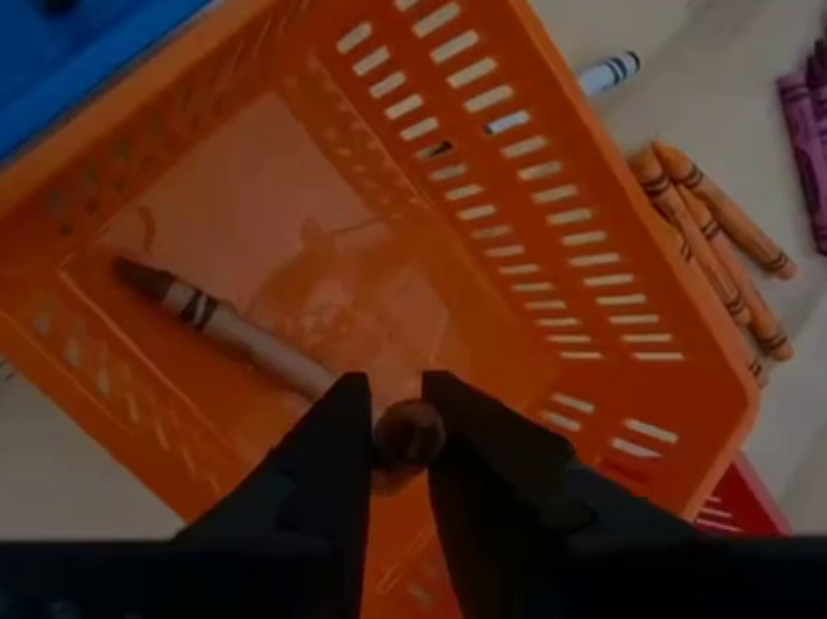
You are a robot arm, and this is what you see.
Which vertical line of a 3x3 composition grid lies closer to the orange crayon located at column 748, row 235: left or right?
right

Sorting the image centre and the orange crayon by x descending, which comes first, the centre or the object?
the object

